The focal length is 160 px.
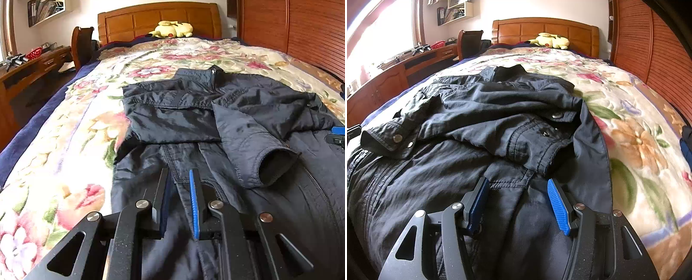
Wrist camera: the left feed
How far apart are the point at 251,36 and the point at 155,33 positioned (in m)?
0.98

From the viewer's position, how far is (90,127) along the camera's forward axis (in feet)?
1.12

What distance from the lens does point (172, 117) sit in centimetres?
30.9

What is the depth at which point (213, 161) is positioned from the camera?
0.744 feet

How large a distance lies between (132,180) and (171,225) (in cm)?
8.3

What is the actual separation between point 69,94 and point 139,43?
3.615ft

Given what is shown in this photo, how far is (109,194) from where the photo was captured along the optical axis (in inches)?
7.74

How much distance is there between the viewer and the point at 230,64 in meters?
0.68

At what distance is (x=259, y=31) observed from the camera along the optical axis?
111.2 cm

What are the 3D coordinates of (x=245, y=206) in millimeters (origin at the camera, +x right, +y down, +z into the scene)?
(77, 72, 151)

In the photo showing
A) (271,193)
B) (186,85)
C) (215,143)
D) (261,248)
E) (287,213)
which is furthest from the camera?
(186,85)

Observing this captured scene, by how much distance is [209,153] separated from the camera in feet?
0.79

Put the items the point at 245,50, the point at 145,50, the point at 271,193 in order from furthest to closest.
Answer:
the point at 145,50
the point at 245,50
the point at 271,193

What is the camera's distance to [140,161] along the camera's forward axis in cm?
24.3

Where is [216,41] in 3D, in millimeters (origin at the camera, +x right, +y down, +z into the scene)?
(438, -1004, 1377)

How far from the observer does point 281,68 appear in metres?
0.64

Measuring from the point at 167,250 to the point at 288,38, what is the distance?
57.21 inches

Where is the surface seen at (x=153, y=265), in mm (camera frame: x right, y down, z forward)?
(-18, 106, 105)

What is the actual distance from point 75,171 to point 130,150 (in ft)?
0.35

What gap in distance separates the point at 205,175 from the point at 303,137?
0.21 meters

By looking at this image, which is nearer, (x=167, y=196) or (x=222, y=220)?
(x=222, y=220)

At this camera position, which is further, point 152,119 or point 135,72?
point 135,72

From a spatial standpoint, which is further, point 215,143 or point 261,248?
point 215,143
